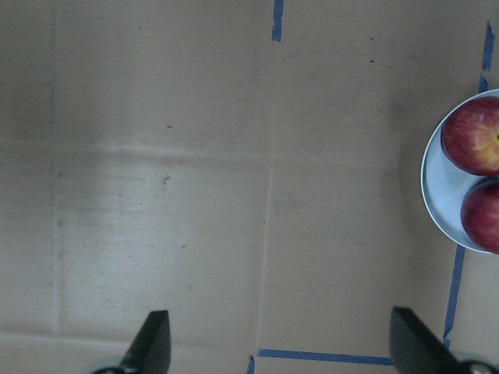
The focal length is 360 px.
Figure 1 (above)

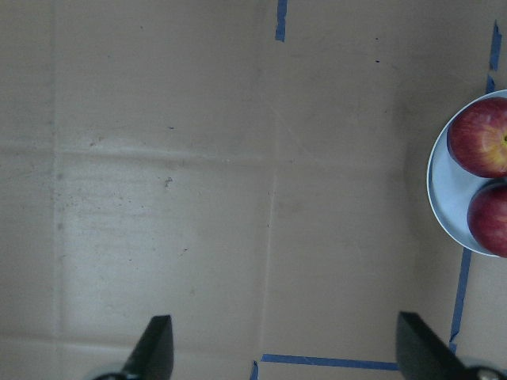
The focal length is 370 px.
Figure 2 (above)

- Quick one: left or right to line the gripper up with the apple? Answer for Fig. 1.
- Right.
